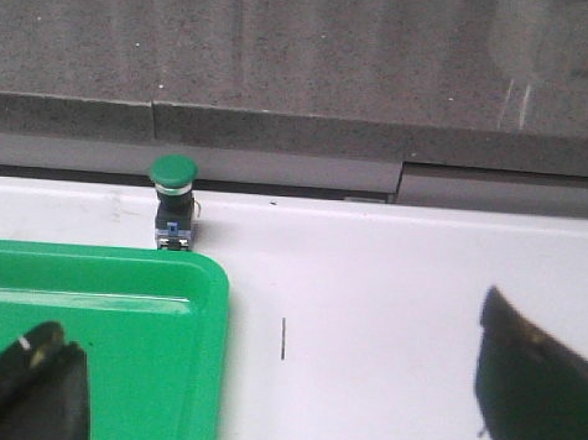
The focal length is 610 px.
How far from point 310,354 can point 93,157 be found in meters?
0.275

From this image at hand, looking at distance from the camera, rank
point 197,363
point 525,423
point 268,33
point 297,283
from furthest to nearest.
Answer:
point 268,33
point 297,283
point 197,363
point 525,423

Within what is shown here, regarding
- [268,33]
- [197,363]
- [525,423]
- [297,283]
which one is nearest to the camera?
[525,423]

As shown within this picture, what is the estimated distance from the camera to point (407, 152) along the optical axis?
1.779 feet

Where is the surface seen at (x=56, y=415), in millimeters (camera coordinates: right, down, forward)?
(-40, 33, 104)

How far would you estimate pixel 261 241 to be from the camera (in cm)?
53.3

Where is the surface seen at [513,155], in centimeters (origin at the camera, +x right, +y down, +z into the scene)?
(19.1, -5.7, 54.3)

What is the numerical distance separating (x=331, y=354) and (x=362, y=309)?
5.1 cm

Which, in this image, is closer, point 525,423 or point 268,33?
point 525,423

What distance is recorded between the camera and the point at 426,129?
1.724 feet

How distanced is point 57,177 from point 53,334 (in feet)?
1.677

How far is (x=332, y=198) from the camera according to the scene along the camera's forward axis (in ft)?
1.947

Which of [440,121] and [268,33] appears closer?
[440,121]

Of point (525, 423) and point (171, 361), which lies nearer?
point (525, 423)

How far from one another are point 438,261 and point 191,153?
0.240 m

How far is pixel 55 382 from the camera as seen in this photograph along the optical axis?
0.103 m

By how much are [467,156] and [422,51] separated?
15.3 cm

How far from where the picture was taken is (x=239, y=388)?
0.420 metres

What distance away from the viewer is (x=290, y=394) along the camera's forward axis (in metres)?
0.421

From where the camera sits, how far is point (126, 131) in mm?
529

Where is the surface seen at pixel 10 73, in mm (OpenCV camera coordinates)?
(-251, -130, 527)

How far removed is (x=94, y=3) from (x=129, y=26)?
0.231 ft

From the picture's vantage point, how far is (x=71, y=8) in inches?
25.20
